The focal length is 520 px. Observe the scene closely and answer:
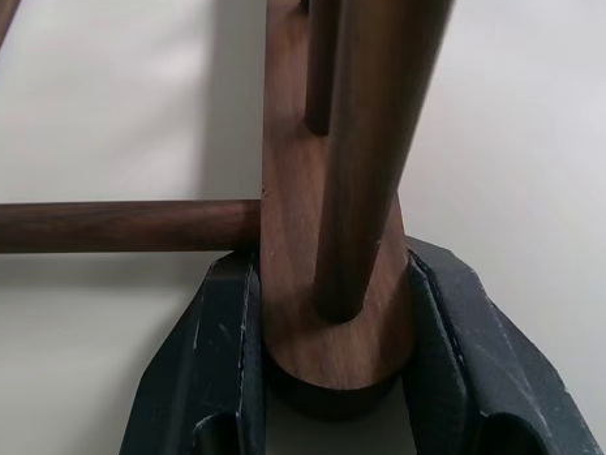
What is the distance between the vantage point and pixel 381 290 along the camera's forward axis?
0.267 feet

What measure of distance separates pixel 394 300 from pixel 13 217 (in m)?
0.071

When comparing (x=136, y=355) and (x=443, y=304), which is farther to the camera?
(x=136, y=355)

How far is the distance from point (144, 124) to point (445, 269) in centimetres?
9.3

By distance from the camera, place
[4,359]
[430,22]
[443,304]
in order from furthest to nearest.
[4,359] → [443,304] → [430,22]

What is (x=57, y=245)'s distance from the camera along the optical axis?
9.3 cm

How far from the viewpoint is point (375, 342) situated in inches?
3.04

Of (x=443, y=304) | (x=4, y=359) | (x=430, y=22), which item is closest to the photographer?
(x=430, y=22)

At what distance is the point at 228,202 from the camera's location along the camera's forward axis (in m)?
0.099

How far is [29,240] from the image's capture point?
0.306 feet

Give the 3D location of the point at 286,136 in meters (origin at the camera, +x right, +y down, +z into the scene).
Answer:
(-0.003, -0.018, 0.101)

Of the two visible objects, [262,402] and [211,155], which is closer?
[262,402]

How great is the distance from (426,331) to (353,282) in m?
0.013

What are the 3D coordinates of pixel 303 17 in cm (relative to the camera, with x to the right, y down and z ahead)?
(0.0, -5.1, 12.3)

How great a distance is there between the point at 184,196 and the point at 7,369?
5.3 centimetres

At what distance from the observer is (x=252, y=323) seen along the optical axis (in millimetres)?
75

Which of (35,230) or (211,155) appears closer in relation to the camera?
(35,230)

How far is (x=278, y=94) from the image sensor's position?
4.26 inches

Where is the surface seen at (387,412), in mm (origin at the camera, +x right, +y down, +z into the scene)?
(15, 34, 95)

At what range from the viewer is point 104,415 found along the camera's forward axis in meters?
0.095

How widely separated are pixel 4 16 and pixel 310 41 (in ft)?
0.410

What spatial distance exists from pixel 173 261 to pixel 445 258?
59mm

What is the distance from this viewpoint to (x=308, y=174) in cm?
9.5
